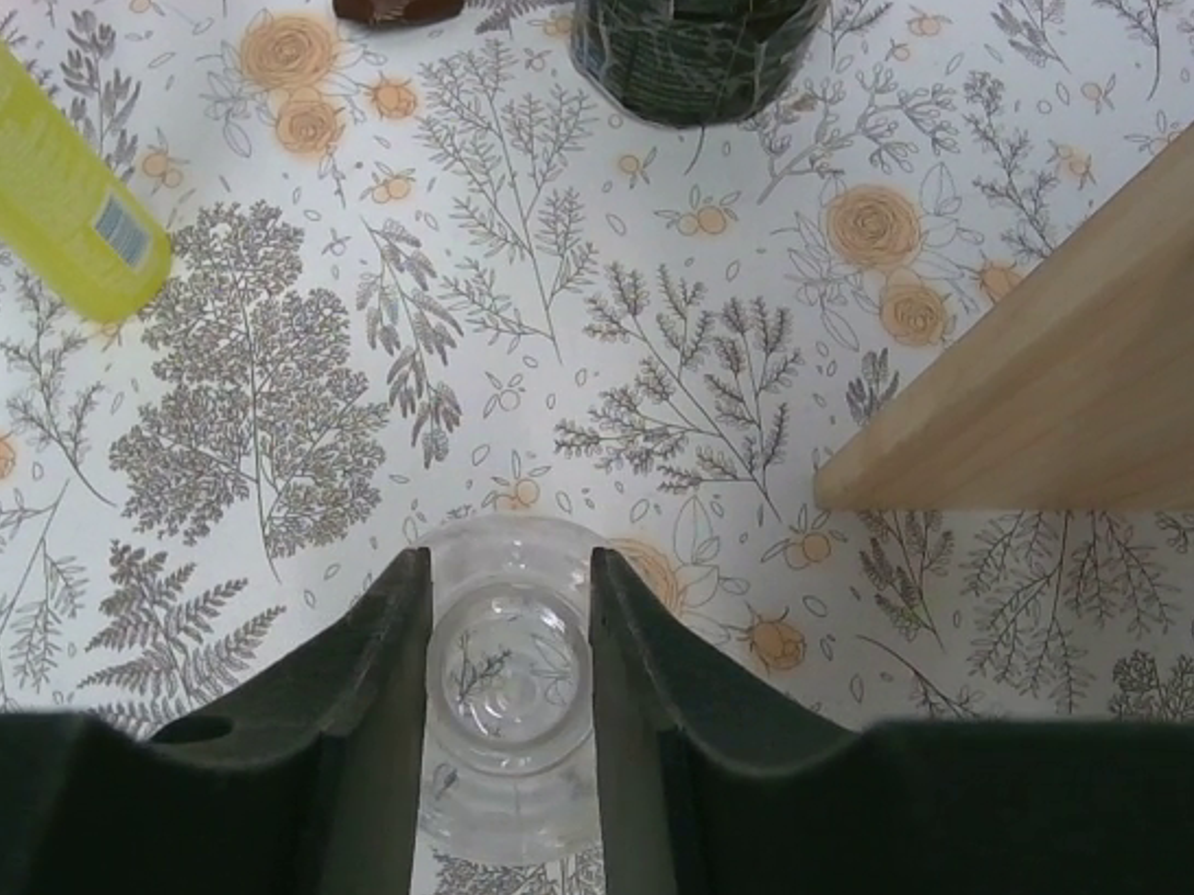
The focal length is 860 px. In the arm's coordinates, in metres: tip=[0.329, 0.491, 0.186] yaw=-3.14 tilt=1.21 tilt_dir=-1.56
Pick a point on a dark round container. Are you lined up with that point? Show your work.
Dark round container: pixel (707, 3)
Going straight down, the gripper lands at: (525, 667)
Error right in the picture ≈ 0.063 m
Error up in the picture ≈ 0.218 m
Picture right, in the arm's axes = (cos(yaw), sin(yaw)) = (cos(-3.14), sin(-3.14)) = (-1.000, -0.002)
Picture up, in the arm's axes = (-sin(yaw), cos(yaw)) = (0.002, -1.000)
Move = error right × picture right + error up × picture up = 0.063 × (-1.000, -0.002) + 0.218 × (0.002, -1.000) = (-0.063, -0.218) m
Goal = tip + move = (0.329, 0.491) + (-0.063, -0.218) = (0.266, 0.273) m
Distance to move = √((-0.063)² + (-0.218)²) = 0.227 m
Lined up (within 0.02 m)? 0.227 ≥ 0.02, so no
